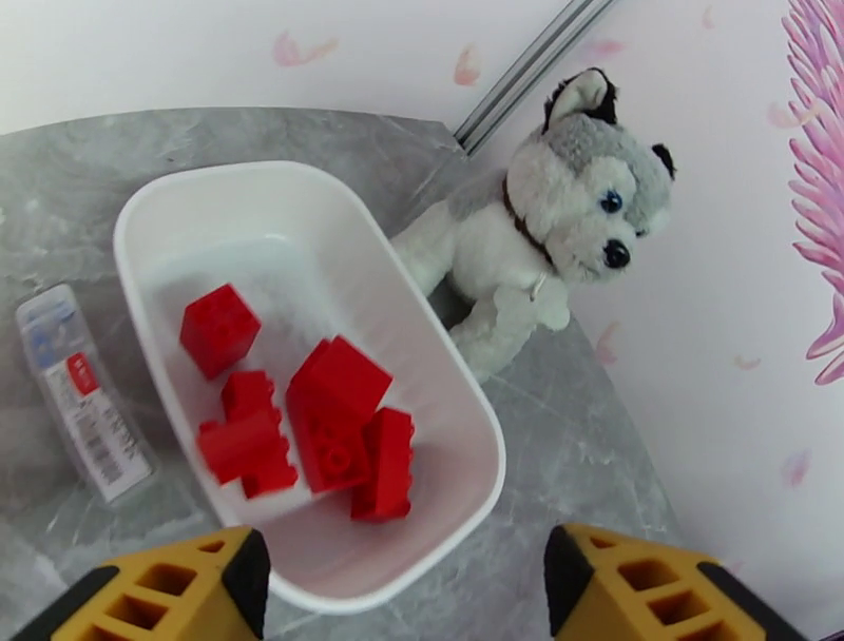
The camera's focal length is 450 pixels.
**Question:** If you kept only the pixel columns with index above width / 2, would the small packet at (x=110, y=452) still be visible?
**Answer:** no

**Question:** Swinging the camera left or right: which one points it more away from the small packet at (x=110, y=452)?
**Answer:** right

